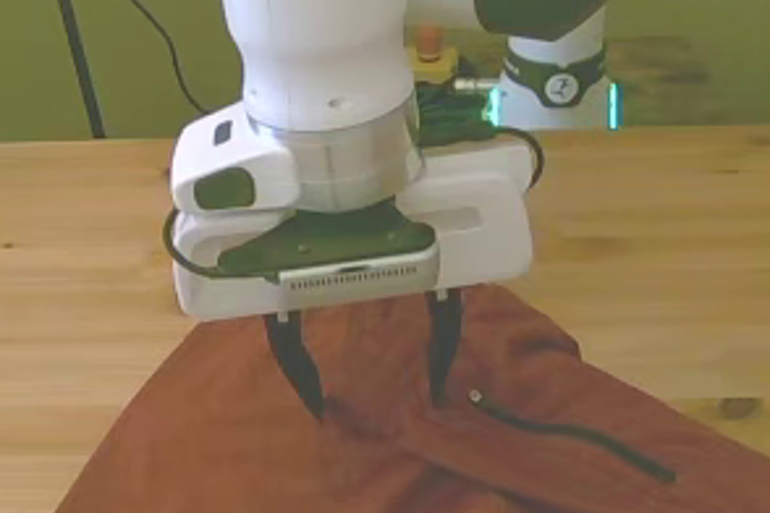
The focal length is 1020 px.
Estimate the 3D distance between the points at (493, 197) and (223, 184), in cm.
14.4
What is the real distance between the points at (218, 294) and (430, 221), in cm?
12.5
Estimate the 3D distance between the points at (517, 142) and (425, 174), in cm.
5.3
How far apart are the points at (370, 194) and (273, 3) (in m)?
0.111
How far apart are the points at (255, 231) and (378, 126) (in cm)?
10.1
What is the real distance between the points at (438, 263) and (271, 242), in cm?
9.4
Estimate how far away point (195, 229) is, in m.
0.535
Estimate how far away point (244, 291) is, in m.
0.569
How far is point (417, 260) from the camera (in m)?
0.567
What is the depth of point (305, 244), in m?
0.556
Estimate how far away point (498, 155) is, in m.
0.551
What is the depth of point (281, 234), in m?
0.553
